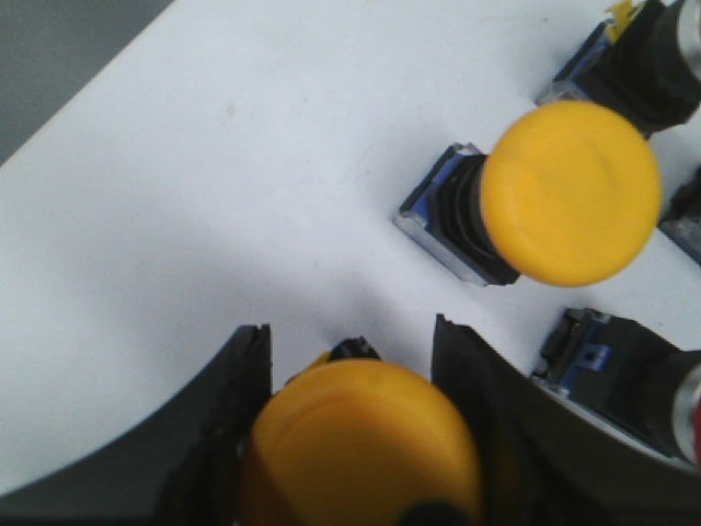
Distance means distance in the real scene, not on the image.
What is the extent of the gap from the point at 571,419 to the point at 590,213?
4.5cm

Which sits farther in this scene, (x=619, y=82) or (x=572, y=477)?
(x=619, y=82)

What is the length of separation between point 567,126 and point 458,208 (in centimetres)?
3.6

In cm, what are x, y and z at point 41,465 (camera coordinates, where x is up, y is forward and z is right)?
(-6.7, 16.0, -9.2)

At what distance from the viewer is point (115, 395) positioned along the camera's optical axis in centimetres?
16.5

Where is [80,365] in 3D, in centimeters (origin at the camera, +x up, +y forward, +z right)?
(-3.8, 16.3, -8.2)

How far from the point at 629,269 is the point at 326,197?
111mm

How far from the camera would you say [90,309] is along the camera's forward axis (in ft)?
0.539

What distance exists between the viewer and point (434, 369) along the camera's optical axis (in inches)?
5.32

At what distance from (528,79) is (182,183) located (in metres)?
0.123

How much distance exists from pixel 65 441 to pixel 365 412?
4.68 inches

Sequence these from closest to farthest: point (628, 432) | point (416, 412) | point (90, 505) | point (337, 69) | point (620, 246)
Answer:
point (90, 505) → point (416, 412) → point (620, 246) → point (628, 432) → point (337, 69)

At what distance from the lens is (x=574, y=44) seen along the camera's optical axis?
0.631ft

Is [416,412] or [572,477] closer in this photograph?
[572,477]

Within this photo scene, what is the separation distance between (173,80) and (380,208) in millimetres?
77

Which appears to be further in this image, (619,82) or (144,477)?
(619,82)

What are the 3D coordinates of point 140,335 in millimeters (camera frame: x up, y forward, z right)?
(-30, 166, -65)

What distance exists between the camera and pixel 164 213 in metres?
0.169

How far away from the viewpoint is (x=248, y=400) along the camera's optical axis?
0.102 meters

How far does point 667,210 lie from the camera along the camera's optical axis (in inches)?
7.68

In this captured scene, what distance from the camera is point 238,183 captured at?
173 millimetres

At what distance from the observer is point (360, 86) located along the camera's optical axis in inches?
7.09

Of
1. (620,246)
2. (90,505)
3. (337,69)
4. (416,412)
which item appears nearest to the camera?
(90,505)
